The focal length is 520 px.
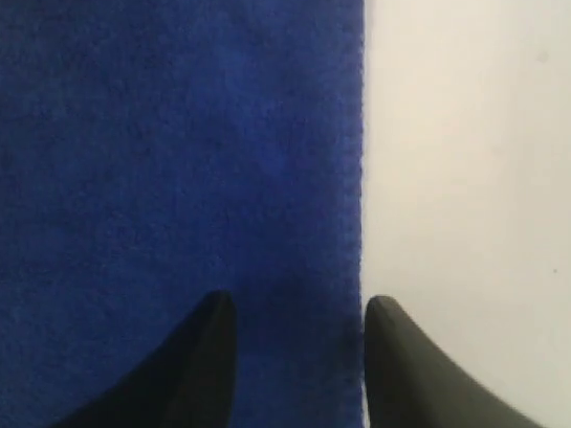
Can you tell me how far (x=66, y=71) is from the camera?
125mm

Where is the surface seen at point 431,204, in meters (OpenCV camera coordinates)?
(0.035, -0.002, 0.125)

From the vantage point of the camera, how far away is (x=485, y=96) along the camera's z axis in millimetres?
121

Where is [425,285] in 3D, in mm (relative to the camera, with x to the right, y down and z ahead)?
(35, 17, 127)

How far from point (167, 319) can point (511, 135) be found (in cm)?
9.5

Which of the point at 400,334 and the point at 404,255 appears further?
the point at 404,255

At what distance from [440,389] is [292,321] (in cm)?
5.4

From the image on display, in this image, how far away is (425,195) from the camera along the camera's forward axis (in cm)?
12.5

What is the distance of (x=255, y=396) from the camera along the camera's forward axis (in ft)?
0.428

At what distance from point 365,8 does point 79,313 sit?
0.101m

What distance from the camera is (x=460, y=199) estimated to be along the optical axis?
124mm

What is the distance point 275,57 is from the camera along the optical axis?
122 mm

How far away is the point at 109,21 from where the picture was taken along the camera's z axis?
0.405 ft

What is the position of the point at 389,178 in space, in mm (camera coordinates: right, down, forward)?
(25, -9, 125)

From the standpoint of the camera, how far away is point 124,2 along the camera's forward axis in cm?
12.3

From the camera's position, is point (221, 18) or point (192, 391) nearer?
point (192, 391)

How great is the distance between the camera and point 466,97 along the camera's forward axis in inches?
4.77

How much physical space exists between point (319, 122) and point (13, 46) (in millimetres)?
75

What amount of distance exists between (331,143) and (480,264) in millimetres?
47

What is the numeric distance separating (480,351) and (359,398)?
3.2 centimetres

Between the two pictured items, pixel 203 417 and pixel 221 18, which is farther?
pixel 221 18
